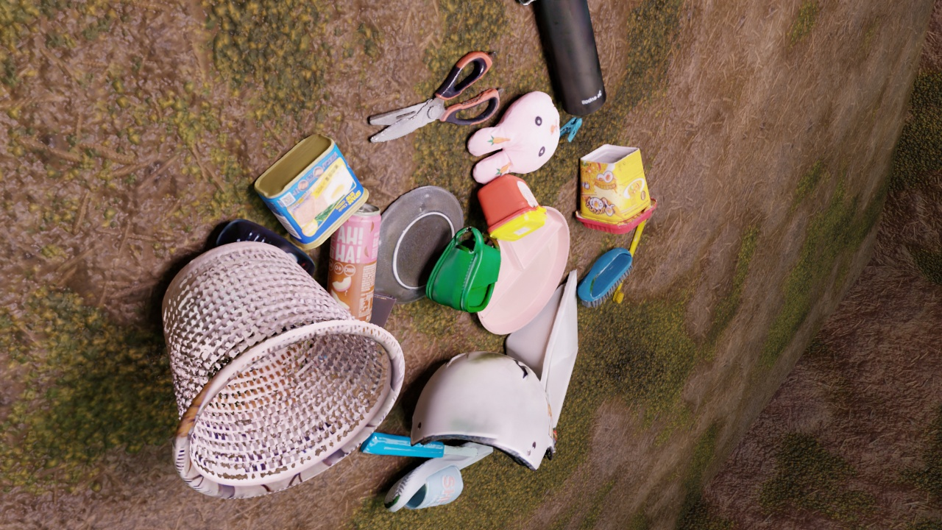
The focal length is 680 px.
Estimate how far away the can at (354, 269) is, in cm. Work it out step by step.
Opposite edges: (366, 203), (354, 317)
Actual size: about 14.1 cm
Size in pixels = sqrt((366 - 354)^2 + (317 - 203)^2) = 115 px
Distance from the camera = focal length * actual size / size in pixels = 680 * 14.1 / 115 = 83.4 cm
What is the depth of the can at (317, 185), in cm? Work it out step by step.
Opposite edges: (285, 153), (339, 227)
Actual size: about 10.1 cm
Size in pixels = sqrt((339 - 285)^2 + (227 - 153)^2) = 92 px
Distance from the camera = focal length * actual size / size in pixels = 680 * 10.1 / 92 = 74.7 cm
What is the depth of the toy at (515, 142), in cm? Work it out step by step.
Opposite edges: (473, 178), (558, 111)
Actual size: about 15.5 cm
Size in pixels = sqrt((558 - 473)^2 + (178 - 111)^2) = 108 px
Distance from the camera = focal length * actual size / size in pixels = 680 * 15.5 / 108 = 97.6 cm
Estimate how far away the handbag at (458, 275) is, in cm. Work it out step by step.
Opposite edges: (476, 228), (441, 304)
Actual size: about 12.0 cm
Size in pixels = sqrt((476 - 441)^2 + (304 - 228)^2) = 84 px
Distance from the camera = focal length * actual size / size in pixels = 680 * 12.0 / 84 = 97.1 cm
